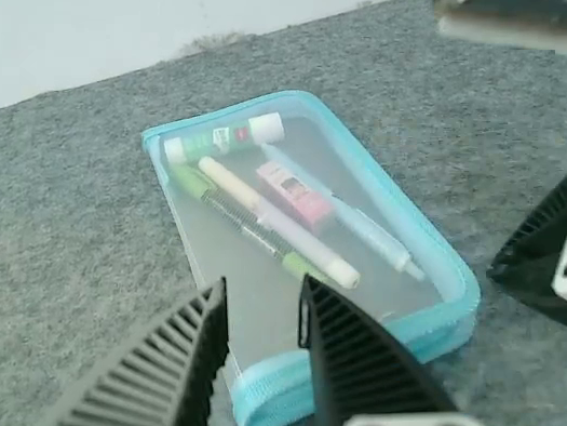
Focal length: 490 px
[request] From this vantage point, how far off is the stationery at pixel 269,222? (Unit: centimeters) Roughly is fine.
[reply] 26 cm
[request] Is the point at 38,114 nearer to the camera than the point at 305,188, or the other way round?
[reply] the point at 305,188
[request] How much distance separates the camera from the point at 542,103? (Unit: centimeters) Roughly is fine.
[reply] 29 cm
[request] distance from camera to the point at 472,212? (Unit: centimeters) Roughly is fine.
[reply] 25 cm
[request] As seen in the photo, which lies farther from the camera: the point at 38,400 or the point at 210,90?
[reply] the point at 210,90
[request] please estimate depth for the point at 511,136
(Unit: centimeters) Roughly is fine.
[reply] 28 cm
